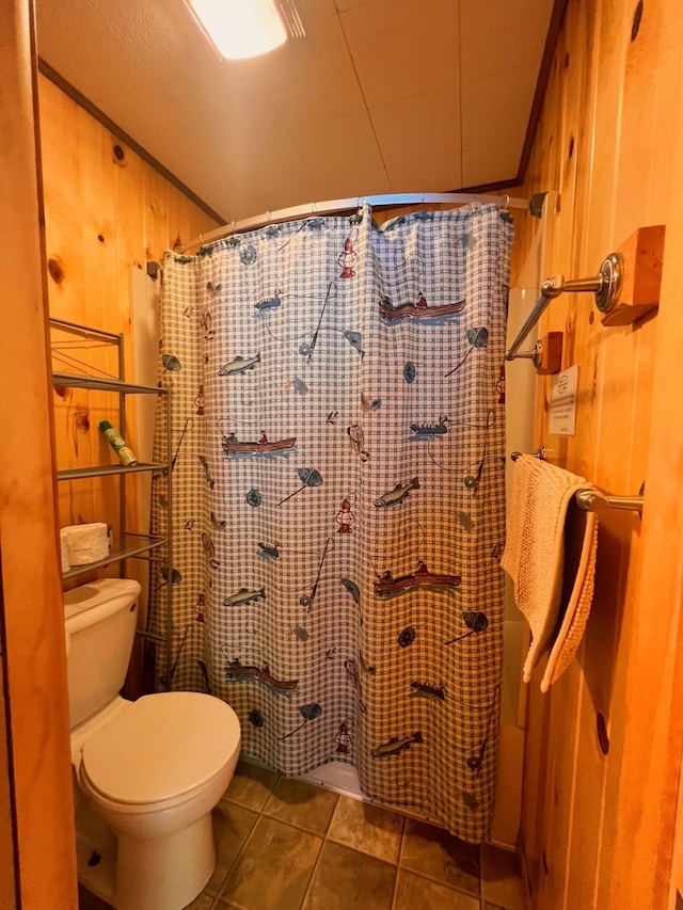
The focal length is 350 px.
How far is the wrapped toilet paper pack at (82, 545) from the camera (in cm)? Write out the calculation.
Edge pixels: (62, 542), (110, 542)
True size ~ 15.3 cm
Size in pixels = 110 - 62 = 48 px
Distance = focal length * true size / size in pixels = 350 * 15.3 / 48 = 111.6 cm
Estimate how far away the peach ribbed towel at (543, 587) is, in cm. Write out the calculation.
Edge pixels: (557, 465), (542, 690)
True size ~ 36.8 cm
Size in pixels = sqrt((557 - 542)**2 + (690 - 465)**2) = 225 px
Distance = focal length * true size / size in pixels = 350 * 36.8 / 225 = 57.2 cm
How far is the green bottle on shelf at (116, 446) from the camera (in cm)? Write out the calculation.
Edge pixels: (103, 420), (132, 466)
True size ~ 19.8 cm
Size in pixels = sqrt((132 - 103)**2 + (466 - 420)**2) = 54 px
Distance = focal length * true size / size in pixels = 350 * 19.8 / 54 = 128.3 cm
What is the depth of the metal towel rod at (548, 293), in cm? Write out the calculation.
Edge pixels: (505, 359), (619, 257)
True size ~ 23.4 cm
Size in pixels = sqrt((619 - 505)**2 + (359 - 257)**2) = 153 px
Distance = focal length * true size / size in pixels = 350 * 23.4 / 153 = 53.5 cm
